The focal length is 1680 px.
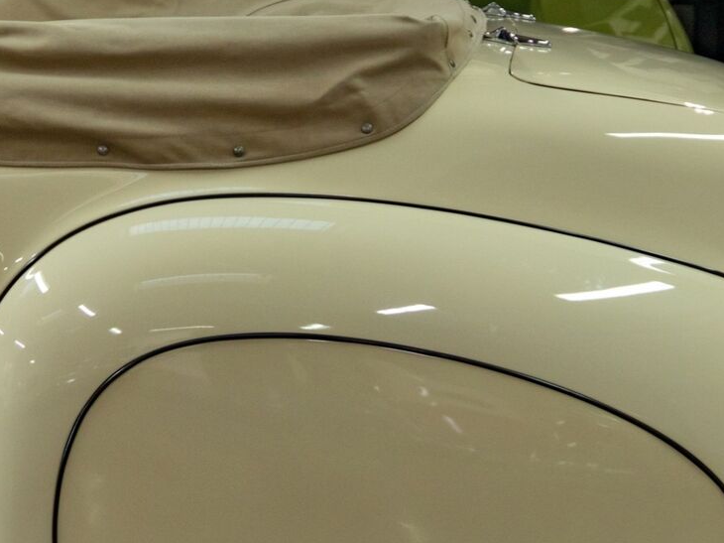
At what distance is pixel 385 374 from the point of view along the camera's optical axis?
2234 millimetres

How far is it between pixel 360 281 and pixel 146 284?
285mm

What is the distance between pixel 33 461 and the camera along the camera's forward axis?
2251 millimetres

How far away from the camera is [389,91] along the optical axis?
2.40 metres

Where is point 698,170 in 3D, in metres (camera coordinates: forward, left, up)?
(2.41, -0.48, 0.14)

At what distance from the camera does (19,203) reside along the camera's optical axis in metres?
2.32

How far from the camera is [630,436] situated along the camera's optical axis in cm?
223

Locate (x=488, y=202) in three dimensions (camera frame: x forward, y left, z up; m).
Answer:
(2.35, -0.18, 0.10)

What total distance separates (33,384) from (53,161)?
0.33m

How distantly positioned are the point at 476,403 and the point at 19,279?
643 millimetres

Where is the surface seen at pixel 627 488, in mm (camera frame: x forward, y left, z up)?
(2242, -357, -292)

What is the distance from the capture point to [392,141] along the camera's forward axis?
7.80 feet

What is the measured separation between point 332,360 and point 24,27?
682 millimetres

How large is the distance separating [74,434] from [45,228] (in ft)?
0.95

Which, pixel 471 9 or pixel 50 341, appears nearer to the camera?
pixel 50 341

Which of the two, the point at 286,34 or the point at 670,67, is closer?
the point at 286,34

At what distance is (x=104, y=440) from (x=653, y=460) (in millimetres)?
737

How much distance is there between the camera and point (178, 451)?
2.25 meters

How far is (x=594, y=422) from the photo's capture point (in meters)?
2.23

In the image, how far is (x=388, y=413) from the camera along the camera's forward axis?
7.34 ft

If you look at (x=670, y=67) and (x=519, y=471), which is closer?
(x=519, y=471)
